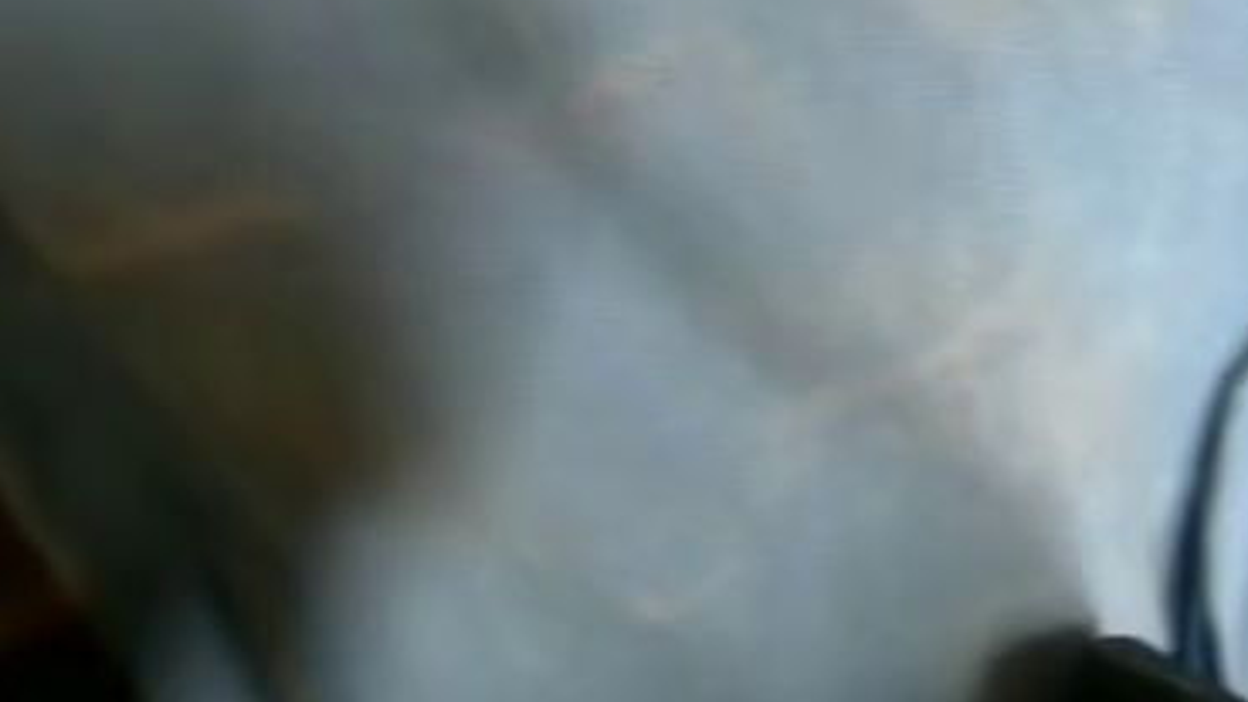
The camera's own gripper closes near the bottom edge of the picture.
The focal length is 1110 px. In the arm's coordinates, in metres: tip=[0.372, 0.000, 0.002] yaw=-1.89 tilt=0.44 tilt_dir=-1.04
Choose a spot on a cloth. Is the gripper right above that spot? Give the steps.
Cloth: at (568, 144)
Where the gripper would land: (585, 677)
Offset right in the image ≈ -0.001 m
Offset up in the image ≈ 0.046 m
Image right, in the arm's axes = (cos(yaw), sin(yaw)) = (cos(-1.89), sin(-1.89)) = (-0.314, -0.949)
Image up, in the arm's axes = (-sin(yaw), cos(yaw)) = (0.949, -0.314)
Move = offset right * image right + offset up * image up = -0.001 * (-0.314, -0.949) + 0.046 * (0.949, -0.314) = (0.044, -0.013) m
Target = tip + move = (0.372, 0.000) + (0.044, -0.013) = (0.416, -0.013) m
Length of the move = sqrt(0.044^2 + (-0.013)^2) = 0.046 m
Lined up (within 0.02 m)? 0.046 >= 0.02, so no
